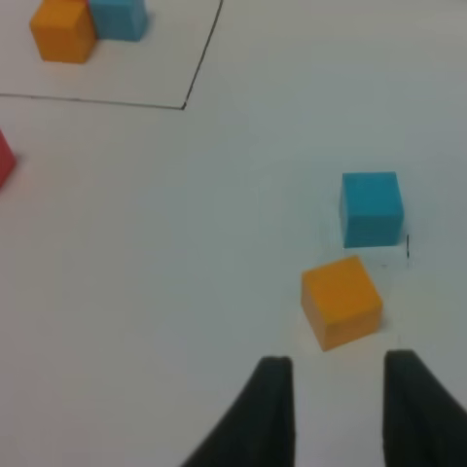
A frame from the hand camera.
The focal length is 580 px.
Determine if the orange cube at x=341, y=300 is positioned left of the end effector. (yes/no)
No
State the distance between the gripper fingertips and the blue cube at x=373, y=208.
The blue cube at x=373, y=208 is 30 centimetres away.
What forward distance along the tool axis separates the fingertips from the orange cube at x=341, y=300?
Still 23 centimetres.
